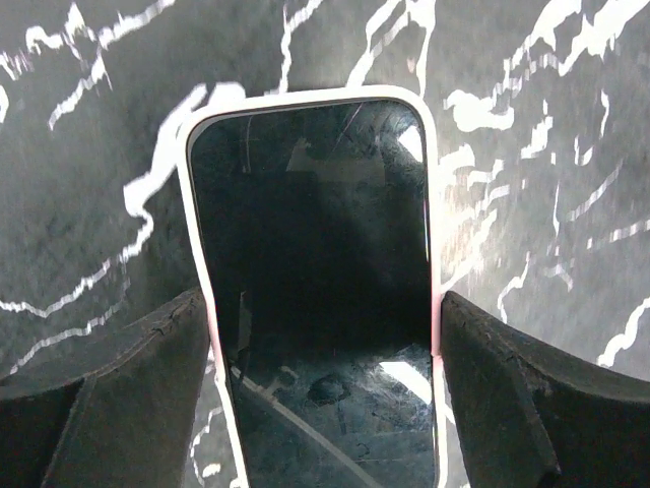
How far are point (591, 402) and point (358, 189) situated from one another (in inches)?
3.24

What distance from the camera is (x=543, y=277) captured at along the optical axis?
161 mm

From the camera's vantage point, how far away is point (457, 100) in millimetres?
140

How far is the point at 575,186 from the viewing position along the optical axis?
15.3cm

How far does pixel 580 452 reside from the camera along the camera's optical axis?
0.062m

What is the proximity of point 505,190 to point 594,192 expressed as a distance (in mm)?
34

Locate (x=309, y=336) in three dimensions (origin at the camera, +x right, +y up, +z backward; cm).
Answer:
(-0.5, -2.9, -14.0)

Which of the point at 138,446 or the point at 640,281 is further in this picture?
the point at 640,281

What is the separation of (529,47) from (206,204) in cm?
11.2

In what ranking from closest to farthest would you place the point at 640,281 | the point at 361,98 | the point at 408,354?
the point at 361,98 → the point at 408,354 → the point at 640,281

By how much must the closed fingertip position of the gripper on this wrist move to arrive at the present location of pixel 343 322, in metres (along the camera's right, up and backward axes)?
(0.006, -0.006, 0.010)

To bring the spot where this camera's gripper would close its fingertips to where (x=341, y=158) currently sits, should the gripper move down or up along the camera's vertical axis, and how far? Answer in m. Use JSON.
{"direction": "up", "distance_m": 0.043}

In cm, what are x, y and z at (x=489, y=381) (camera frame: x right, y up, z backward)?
(3.7, -3.1, -9.8)

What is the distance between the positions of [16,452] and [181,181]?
0.083m

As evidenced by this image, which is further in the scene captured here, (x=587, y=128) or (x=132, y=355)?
(x=587, y=128)

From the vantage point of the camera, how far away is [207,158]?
12.4cm

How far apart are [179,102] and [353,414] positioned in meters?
0.115

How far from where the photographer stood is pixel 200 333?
13.2 centimetres

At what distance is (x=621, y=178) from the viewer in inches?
6.05

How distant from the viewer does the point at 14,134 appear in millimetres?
130

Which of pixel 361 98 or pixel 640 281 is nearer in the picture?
pixel 361 98

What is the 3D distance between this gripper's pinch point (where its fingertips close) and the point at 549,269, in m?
0.085

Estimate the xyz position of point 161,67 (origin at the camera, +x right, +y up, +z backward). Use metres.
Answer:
(-0.048, 0.052, -0.129)

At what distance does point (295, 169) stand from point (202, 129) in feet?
0.090

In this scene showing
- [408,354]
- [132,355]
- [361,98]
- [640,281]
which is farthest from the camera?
[640,281]

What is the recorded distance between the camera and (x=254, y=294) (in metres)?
0.136

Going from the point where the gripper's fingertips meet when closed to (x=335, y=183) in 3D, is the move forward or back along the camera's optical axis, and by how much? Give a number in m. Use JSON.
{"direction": "back", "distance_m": 0.022}
